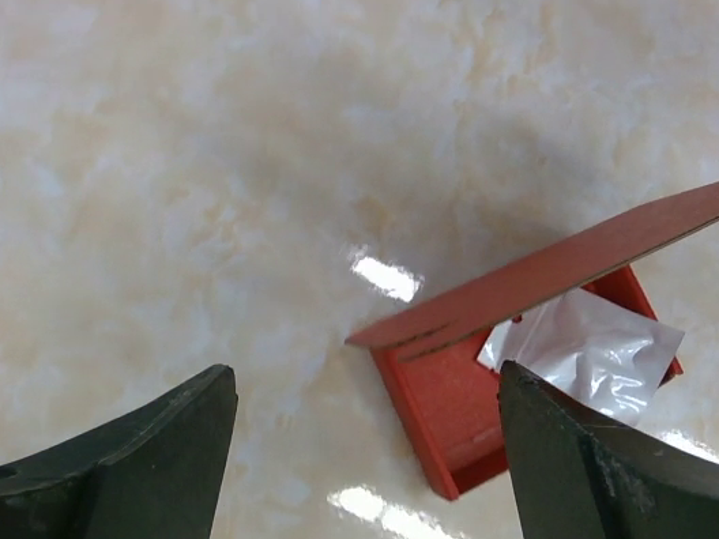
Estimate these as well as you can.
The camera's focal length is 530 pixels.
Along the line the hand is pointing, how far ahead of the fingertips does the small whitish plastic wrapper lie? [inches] 2.4
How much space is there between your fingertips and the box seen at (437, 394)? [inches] 4.4
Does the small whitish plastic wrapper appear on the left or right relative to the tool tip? right
